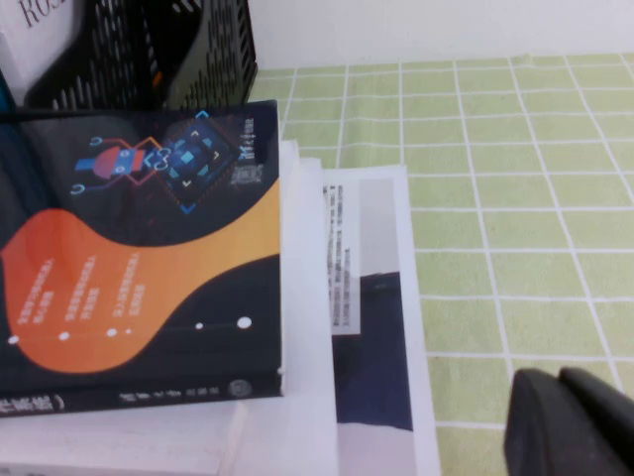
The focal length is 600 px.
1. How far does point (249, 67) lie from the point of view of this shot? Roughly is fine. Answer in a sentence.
I'd say 51 centimeters.
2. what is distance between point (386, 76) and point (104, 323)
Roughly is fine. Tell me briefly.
Somewhere around 39 centimeters.
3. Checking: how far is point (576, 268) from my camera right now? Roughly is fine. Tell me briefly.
Somewhere near 33 centimeters.
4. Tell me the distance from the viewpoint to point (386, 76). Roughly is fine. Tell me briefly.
Estimated at 51 centimeters.
